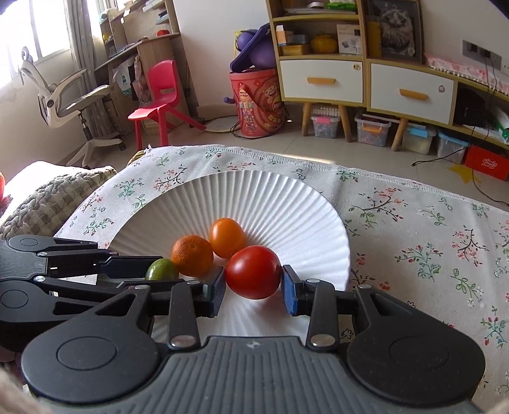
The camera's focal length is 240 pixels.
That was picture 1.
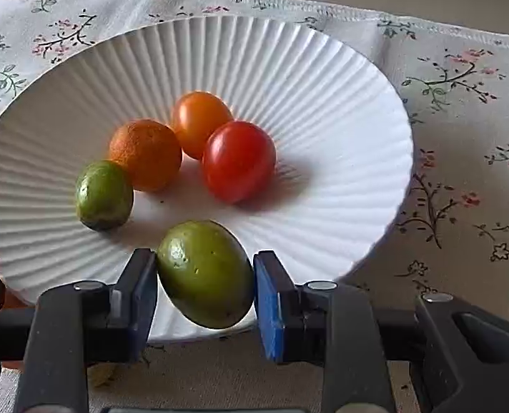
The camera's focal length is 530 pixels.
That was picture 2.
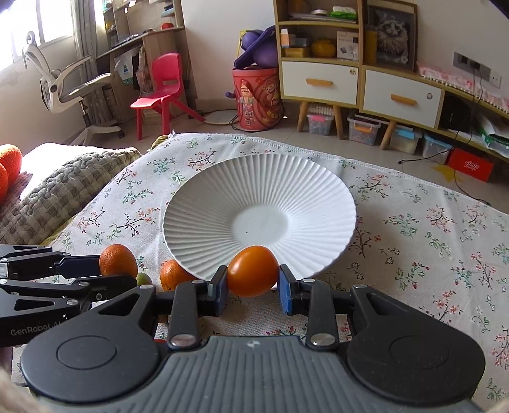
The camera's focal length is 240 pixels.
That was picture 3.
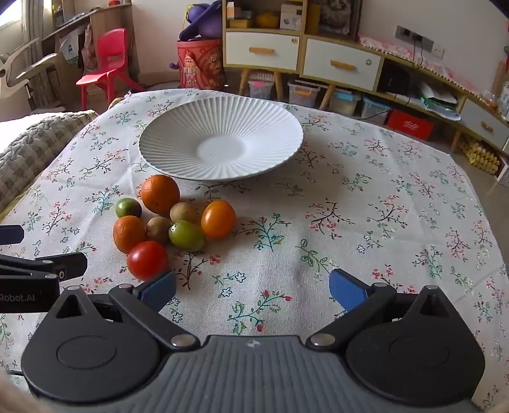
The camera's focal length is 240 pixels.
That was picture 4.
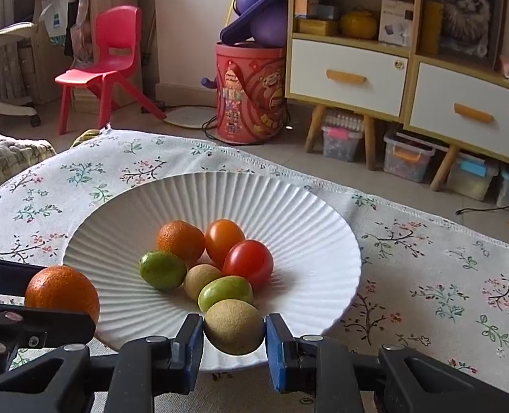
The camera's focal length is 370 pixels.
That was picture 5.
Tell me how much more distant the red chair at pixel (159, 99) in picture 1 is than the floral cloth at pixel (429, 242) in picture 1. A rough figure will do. 1078 mm
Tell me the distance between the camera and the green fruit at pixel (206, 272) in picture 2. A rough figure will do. 132 mm
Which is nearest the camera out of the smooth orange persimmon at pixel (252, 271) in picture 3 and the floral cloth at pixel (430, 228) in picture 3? the smooth orange persimmon
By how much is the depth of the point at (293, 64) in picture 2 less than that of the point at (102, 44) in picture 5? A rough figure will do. 1106 mm
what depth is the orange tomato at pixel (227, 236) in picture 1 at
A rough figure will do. 198 mm
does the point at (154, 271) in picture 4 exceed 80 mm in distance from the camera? yes
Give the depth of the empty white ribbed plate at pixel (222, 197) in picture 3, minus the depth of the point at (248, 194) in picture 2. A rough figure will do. 56 mm
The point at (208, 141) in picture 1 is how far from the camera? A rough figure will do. 1261 mm
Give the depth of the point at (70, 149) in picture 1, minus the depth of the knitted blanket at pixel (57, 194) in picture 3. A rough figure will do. 1134 mm
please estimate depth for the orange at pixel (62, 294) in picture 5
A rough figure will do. 155 mm
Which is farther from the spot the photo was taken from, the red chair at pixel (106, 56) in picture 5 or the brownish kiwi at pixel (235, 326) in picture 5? the red chair
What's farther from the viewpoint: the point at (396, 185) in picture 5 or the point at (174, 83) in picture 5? the point at (174, 83) in picture 5
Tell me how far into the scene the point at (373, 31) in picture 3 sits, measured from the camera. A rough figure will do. 762 mm
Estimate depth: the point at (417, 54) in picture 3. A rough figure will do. 756 mm
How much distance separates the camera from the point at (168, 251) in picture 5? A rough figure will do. 264 mm
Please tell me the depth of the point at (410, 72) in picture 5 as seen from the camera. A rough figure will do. 946 mm
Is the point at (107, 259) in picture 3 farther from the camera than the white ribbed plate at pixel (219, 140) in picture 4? no
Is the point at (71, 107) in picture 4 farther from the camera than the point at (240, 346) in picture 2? yes
